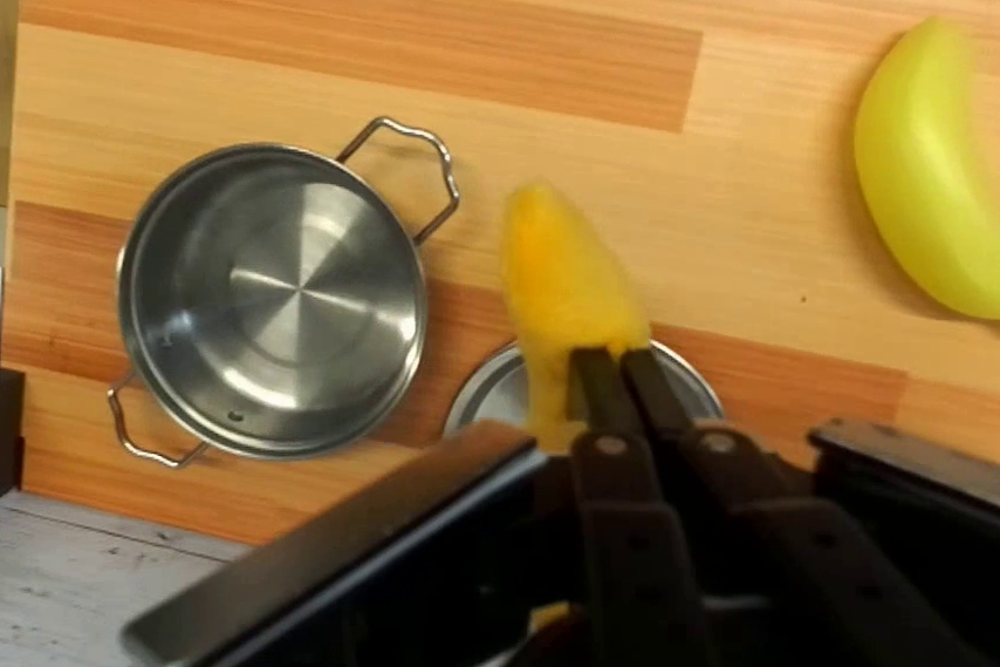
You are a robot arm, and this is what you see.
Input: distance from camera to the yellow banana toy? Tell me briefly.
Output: 24.1 cm from the camera.
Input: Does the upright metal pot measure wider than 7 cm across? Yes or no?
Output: Yes
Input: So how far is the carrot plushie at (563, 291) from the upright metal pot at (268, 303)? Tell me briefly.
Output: Estimated: 15.0 cm.
